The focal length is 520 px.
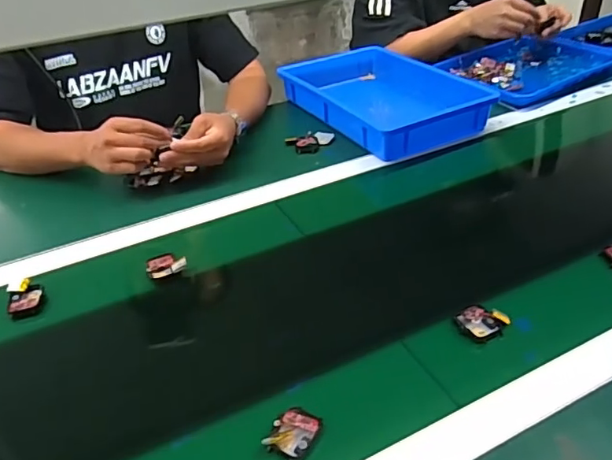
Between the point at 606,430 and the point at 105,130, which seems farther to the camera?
the point at 105,130

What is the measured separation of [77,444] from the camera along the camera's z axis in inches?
39.43

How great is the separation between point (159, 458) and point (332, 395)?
0.553 feet

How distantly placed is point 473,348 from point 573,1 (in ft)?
6.51

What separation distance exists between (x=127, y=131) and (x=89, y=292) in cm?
23.4

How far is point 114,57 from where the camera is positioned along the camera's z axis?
3.018ft

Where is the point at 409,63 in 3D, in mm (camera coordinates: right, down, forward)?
(210, -338, 1052)

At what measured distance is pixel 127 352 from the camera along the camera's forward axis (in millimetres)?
1110

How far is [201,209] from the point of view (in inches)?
28.88

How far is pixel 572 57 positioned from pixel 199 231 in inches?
35.77

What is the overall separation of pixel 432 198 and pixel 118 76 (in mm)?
829

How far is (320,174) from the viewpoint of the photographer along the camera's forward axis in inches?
30.95

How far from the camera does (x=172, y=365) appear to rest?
119.4cm

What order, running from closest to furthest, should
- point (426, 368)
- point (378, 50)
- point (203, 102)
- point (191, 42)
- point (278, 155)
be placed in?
point (426, 368) → point (278, 155) → point (191, 42) → point (378, 50) → point (203, 102)

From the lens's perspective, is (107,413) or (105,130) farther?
(107,413)

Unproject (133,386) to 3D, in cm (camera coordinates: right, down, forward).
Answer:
(-37.2, 33.6, 111.5)

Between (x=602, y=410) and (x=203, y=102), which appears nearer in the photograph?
(x=602, y=410)

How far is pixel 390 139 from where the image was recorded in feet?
2.61

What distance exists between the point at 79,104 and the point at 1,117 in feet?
0.41

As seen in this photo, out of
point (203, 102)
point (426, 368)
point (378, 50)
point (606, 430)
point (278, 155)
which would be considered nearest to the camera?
point (606, 430)

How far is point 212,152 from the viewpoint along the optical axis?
785mm

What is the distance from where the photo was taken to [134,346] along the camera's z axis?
1.12 metres

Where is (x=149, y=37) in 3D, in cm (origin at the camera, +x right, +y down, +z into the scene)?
(-27.9, -34.2, 92.2)
